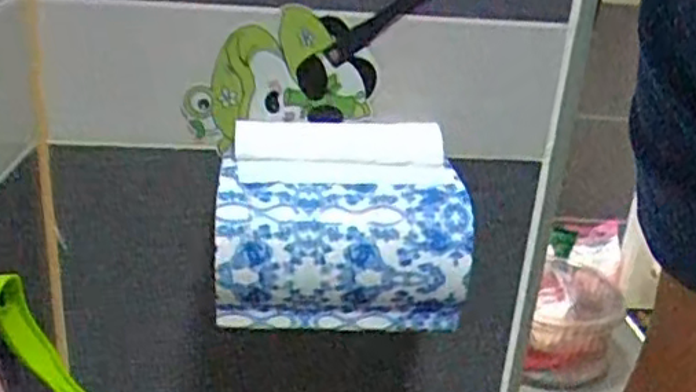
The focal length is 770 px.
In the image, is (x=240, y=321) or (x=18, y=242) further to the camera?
(x=18, y=242)

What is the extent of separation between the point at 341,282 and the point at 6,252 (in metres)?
0.35

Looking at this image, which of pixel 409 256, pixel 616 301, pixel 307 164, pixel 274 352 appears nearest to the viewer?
pixel 409 256

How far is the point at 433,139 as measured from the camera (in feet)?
2.31

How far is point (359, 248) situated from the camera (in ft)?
2.00

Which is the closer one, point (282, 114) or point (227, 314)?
point (227, 314)

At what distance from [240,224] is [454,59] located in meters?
0.25

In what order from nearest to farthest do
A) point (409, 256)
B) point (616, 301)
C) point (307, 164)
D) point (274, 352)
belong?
point (409, 256) < point (307, 164) < point (274, 352) < point (616, 301)

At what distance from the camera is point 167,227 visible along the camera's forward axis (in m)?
0.76

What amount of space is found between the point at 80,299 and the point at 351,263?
1.136 ft

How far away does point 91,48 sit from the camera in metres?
0.73

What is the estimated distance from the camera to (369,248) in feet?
2.00

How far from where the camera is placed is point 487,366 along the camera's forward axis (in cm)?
83.8

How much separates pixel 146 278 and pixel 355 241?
290mm

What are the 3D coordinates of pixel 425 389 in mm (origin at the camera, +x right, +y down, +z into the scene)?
(87, 216, 846)

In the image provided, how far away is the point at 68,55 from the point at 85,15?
0.137ft

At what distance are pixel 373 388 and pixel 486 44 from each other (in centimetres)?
39.4

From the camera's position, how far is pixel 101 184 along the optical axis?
0.72m

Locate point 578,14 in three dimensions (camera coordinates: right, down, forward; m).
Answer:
(0.206, -0.162, 0.695)

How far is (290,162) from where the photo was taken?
0.67 meters

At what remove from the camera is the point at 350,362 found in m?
0.84

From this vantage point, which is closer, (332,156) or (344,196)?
(344,196)

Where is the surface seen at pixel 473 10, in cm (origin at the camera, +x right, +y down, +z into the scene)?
(11.2, -16.5, 69.1)
